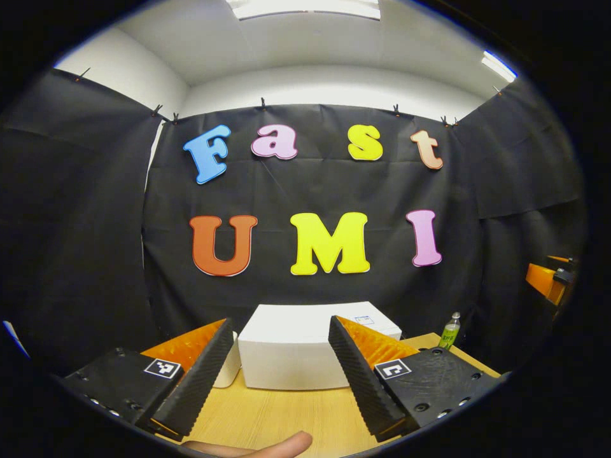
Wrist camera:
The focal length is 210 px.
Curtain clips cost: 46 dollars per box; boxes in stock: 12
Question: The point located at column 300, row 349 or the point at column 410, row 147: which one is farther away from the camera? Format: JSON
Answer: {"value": "point at column 410, row 147"}

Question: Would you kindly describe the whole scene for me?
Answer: Two black and orange gripper fingers with square markers reach in over a light wooden table, where a white box-like object and a bottle with a green label can be seen. Behind them, black curtains hang on the walls, with large colourful letters spelling "Fast UMI". Part of a person's hand is visible at the bottom edge.

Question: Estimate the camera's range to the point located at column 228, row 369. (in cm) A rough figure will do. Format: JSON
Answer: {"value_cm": 39}

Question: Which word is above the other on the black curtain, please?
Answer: "Fast" is above "UMI"

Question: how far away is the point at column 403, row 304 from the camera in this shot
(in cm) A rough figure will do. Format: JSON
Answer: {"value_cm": 79}

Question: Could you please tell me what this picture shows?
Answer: A fisheye view from a gripper shows a wooden table with a white box-like object on it, in front of black curtains decorated with colourful letters.

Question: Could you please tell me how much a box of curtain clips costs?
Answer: 46 dollars

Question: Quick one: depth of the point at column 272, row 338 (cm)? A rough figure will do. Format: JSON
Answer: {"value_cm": 39}

